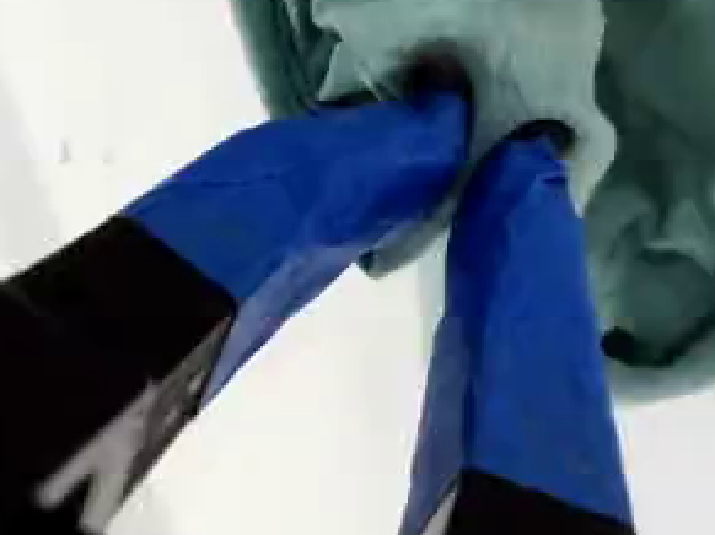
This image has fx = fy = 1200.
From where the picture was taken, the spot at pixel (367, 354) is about 35.4cm away.
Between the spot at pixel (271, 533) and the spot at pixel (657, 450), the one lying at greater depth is the spot at pixel (271, 533).
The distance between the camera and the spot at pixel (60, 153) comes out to 44.8cm.
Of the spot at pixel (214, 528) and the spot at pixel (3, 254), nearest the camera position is the spot at pixel (214, 528).
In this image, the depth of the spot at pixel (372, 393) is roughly 35.3cm.
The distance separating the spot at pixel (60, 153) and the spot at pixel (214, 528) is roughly 14.8cm.
